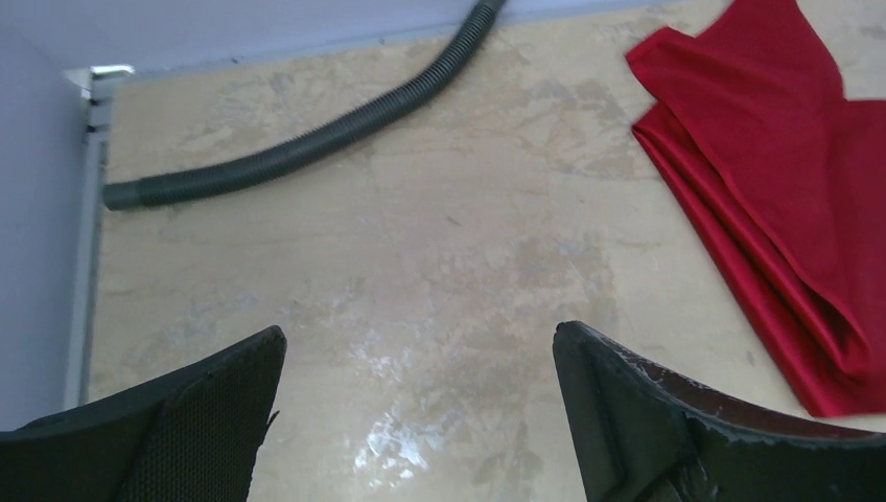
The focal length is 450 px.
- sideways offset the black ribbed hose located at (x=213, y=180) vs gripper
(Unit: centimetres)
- left by 17.6 cm
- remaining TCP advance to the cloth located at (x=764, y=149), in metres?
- 0.231 m
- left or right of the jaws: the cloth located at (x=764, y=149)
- right
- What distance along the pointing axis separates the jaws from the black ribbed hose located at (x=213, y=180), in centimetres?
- 19.6 cm
